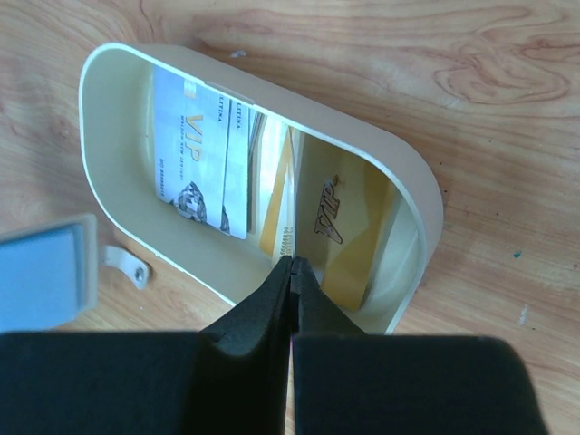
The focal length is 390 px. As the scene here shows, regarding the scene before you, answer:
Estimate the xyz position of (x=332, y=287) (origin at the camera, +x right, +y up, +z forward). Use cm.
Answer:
(2.2, -3.6, 19.8)

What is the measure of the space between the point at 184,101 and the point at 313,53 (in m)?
0.07

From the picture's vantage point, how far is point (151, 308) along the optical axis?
326mm

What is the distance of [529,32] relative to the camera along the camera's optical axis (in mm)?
129

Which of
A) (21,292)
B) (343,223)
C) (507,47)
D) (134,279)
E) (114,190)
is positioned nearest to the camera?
(507,47)

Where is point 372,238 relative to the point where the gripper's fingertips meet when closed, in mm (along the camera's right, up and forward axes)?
(36, 9, 30)

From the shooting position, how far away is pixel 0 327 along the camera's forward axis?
10.03 inches

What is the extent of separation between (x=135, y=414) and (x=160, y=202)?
0.23m

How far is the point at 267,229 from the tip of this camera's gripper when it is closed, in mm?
65

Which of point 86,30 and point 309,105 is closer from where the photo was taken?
point 309,105

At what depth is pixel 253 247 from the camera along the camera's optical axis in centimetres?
22.3

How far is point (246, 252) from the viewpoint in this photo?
0.22m

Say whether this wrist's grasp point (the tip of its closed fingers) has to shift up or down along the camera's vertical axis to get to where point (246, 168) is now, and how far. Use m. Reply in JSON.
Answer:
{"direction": "up", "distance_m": 0.044}

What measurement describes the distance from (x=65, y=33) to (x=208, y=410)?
0.30 metres

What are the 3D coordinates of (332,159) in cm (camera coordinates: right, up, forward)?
(2.0, 2.7, 17.7)

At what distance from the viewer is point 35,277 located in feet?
0.85

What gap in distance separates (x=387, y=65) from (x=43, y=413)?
16.1 centimetres

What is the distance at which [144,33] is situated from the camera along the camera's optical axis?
225 mm

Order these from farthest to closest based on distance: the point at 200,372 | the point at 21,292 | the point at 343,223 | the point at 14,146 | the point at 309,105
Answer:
the point at 14,146 → the point at 21,292 → the point at 343,223 → the point at 309,105 → the point at 200,372

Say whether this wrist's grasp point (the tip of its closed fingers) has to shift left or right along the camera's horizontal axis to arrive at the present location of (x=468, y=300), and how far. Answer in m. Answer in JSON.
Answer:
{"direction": "right", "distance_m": 0.080}

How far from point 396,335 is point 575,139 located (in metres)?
0.14

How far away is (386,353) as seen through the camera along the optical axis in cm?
3.2

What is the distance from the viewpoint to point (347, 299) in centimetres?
19.6

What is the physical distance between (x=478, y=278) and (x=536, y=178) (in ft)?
0.17

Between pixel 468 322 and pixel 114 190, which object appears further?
pixel 114 190

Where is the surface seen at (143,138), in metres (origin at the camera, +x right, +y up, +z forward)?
(-0.089, 0.048, 0.242)

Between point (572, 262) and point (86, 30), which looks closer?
point (572, 262)
